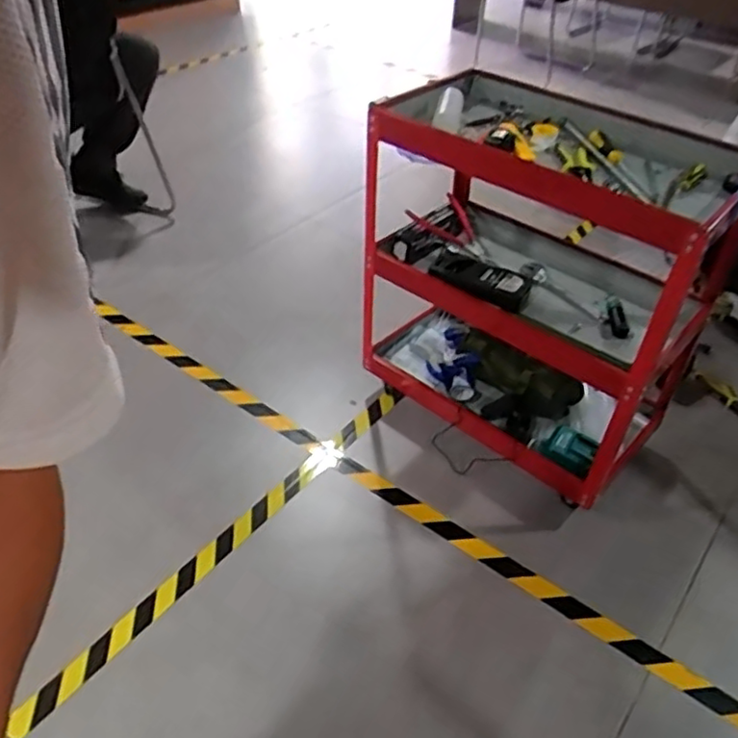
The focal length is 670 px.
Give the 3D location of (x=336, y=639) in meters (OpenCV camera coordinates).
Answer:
(-0.061, 0.504, 1.234)

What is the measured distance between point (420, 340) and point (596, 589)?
0.744 m

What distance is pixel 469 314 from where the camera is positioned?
1.336 metres

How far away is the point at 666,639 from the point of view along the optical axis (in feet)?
3.910

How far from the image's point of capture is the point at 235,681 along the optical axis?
1.179 meters

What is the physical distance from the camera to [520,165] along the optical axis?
1.095m

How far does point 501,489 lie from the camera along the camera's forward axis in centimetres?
145.4

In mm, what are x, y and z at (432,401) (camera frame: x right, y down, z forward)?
(152, 78, 1588)

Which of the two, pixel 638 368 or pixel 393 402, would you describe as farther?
pixel 393 402

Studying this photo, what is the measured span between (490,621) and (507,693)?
5.32 inches

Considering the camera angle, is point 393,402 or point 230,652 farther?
point 393,402

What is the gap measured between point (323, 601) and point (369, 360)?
0.600 m

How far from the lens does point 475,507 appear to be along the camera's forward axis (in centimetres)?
147.8

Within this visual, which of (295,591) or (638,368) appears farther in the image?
(295,591)

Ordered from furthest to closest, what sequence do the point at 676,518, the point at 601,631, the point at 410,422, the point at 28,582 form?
the point at 410,422, the point at 676,518, the point at 601,631, the point at 28,582

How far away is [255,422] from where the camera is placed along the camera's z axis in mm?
1651

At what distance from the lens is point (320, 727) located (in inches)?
44.00

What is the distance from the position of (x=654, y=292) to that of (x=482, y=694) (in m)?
0.842

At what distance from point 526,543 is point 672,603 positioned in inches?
11.32

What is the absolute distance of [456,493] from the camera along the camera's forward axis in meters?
1.507

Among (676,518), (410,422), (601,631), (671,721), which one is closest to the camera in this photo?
(671,721)

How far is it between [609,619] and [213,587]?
0.759 meters

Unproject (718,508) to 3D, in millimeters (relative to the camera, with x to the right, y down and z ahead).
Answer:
(740, 295, 1391)
